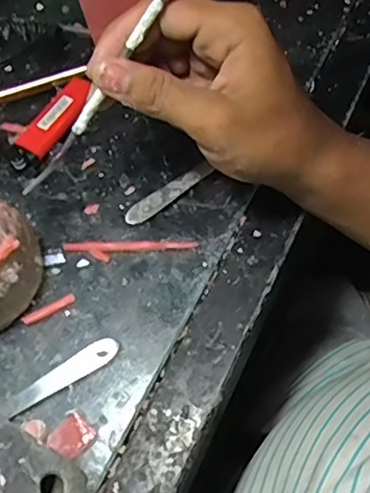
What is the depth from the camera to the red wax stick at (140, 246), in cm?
34.1
